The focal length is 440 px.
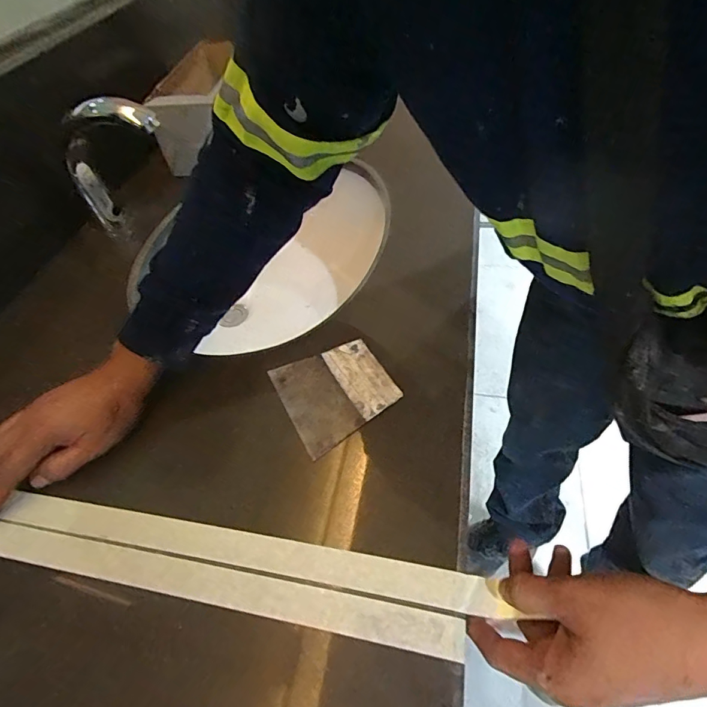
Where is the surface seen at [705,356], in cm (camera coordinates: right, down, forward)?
(21.8, 0.2, 27.1)

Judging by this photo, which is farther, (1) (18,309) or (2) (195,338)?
(1) (18,309)

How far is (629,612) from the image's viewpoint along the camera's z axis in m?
0.231

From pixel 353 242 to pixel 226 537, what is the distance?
50.1 centimetres

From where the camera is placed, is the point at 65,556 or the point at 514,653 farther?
the point at 65,556

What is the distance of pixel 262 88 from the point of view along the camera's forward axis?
0.321 meters

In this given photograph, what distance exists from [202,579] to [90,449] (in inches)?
6.00

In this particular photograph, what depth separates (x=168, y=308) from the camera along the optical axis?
40.8 cm

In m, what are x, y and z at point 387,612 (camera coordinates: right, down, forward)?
(0.023, 0.177, 0.298)

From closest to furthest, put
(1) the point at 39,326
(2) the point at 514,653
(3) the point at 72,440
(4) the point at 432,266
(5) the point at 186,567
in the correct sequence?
(2) the point at 514,653, (5) the point at 186,567, (3) the point at 72,440, (4) the point at 432,266, (1) the point at 39,326

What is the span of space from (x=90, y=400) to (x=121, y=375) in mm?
32

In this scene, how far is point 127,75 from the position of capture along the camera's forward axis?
94.9cm

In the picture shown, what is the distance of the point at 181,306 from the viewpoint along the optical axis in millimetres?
414

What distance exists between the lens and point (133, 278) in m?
0.580

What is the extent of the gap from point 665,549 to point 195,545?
0.593 m

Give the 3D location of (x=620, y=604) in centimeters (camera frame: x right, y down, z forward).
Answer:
(14.4, 13.5, 23.6)

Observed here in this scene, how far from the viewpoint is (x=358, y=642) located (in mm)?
288

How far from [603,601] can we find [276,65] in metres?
0.397

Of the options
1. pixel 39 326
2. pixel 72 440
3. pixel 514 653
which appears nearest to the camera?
pixel 514 653

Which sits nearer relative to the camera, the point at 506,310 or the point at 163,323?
the point at 163,323

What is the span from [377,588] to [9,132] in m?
0.775

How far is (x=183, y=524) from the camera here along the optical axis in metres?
0.353

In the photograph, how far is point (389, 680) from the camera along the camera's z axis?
0.273 meters
